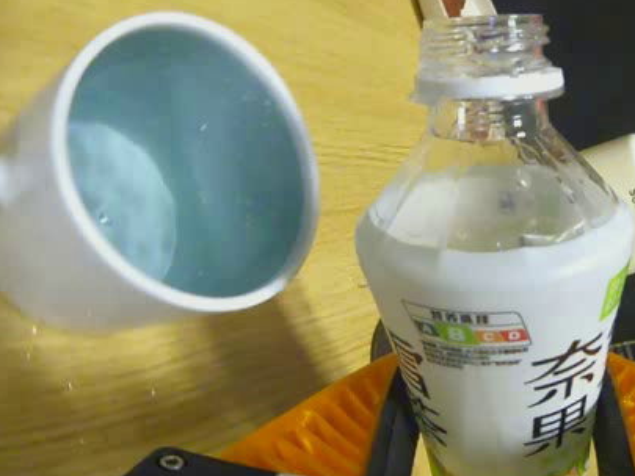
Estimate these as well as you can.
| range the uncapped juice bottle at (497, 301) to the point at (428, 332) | 1.8 cm |
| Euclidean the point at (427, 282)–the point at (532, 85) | 4.3 cm |
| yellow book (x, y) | yellow book not found |
